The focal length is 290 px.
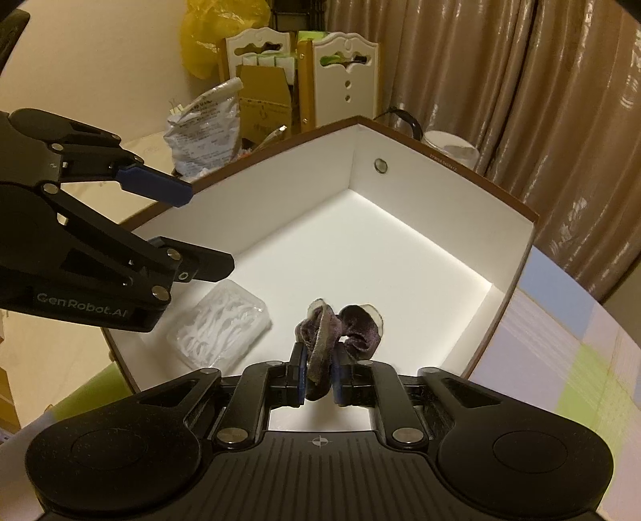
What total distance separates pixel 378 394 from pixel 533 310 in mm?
344

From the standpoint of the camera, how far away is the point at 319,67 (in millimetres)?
716

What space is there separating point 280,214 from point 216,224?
8.9 centimetres

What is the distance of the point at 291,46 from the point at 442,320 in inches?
51.81

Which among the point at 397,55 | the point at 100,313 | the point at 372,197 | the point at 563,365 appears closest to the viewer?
the point at 100,313

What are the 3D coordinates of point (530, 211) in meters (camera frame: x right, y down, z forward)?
(0.210, -0.065, 0.239)

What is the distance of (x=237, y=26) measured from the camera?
0.850 metres

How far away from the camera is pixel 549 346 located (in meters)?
0.274

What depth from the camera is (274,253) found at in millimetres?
336

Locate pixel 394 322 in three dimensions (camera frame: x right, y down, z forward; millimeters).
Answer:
(75, 45, 288)

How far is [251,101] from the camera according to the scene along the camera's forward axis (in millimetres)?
874

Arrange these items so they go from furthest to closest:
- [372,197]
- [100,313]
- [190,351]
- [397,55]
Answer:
[397,55] > [372,197] > [190,351] > [100,313]

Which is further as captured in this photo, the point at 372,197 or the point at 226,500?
the point at 372,197

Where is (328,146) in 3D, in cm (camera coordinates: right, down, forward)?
(1.1, -15.2, 32.4)

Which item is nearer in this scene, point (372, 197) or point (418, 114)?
point (372, 197)

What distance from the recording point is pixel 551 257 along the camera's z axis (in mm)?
1094

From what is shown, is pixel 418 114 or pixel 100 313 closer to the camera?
pixel 100 313

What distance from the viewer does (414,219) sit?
0.361 metres

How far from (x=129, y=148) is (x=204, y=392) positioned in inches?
57.60

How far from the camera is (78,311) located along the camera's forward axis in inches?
2.94

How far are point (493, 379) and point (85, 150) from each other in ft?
1.212

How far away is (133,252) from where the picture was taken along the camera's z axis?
95 mm

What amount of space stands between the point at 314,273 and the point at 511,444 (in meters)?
0.281
